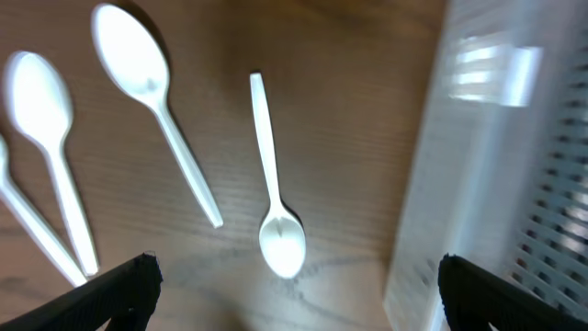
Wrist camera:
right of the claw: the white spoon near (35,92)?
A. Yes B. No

B

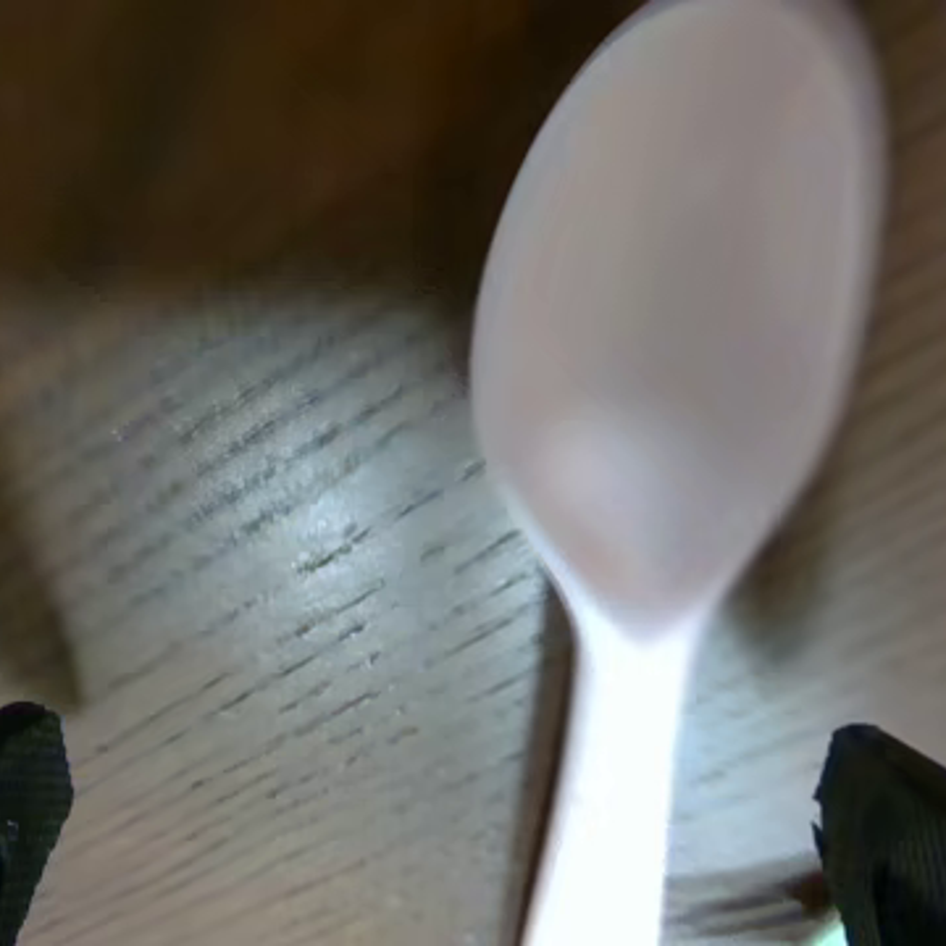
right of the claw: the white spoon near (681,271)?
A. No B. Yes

B

